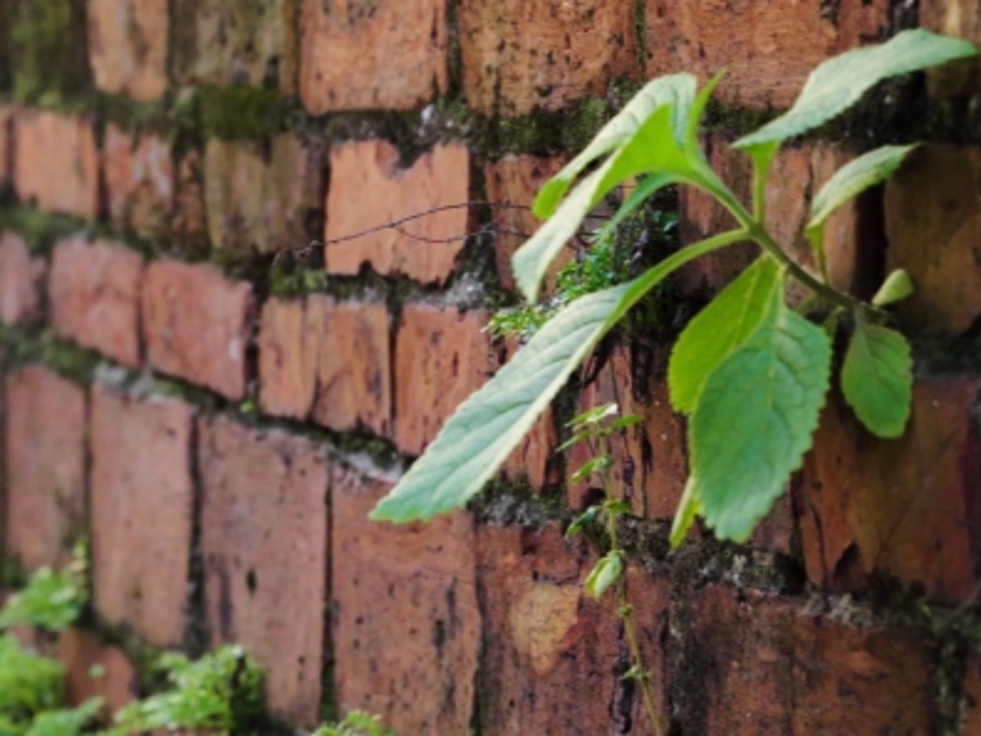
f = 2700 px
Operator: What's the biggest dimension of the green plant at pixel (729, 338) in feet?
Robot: About 1.2 feet.
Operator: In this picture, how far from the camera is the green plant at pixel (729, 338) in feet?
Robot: The depth is 4.6 feet.
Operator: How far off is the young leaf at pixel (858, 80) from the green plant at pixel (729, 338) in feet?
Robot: Looks like 0.5 feet.
